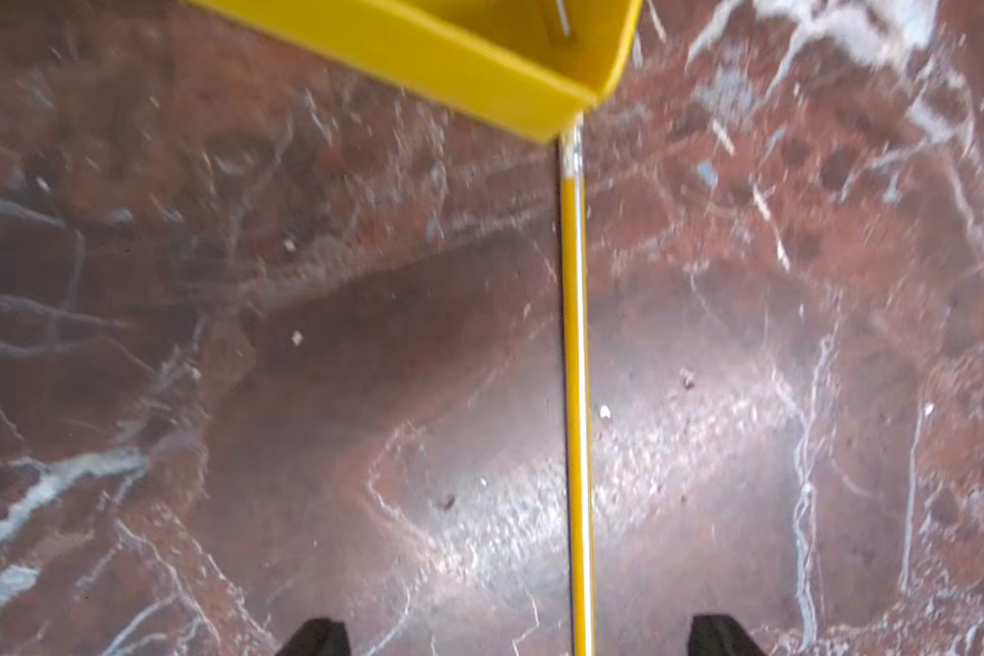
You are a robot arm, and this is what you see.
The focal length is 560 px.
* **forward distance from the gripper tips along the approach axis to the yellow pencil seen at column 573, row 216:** 10.5 centimetres
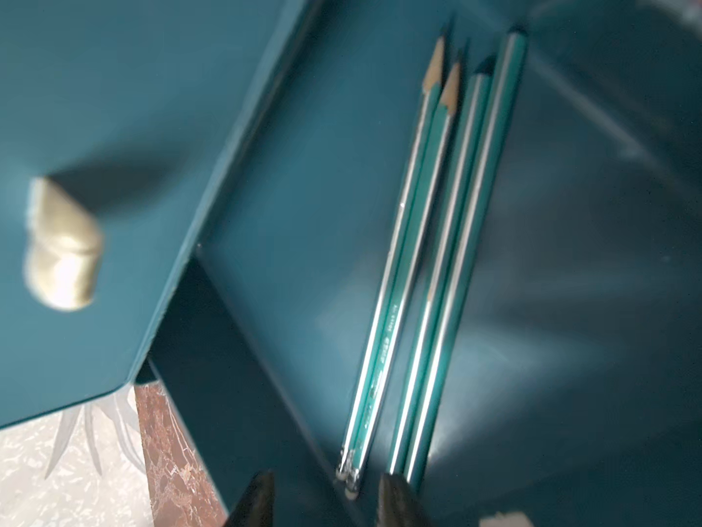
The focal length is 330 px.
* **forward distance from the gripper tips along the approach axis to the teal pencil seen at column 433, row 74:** 7.6 centimetres
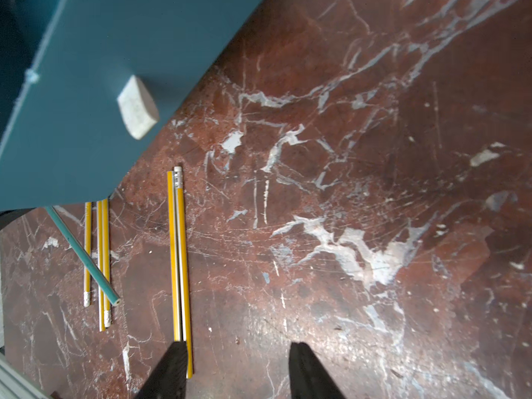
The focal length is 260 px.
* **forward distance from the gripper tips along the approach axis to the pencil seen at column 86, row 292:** 18.6 centimetres
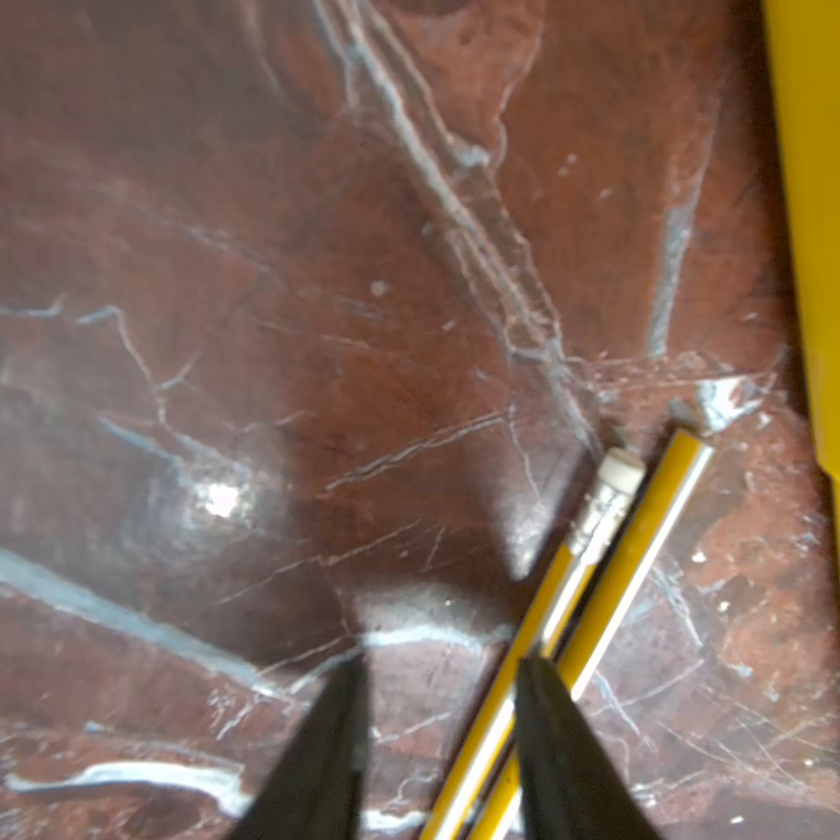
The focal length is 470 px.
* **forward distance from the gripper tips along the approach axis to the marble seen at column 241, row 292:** 1.0 centimetres
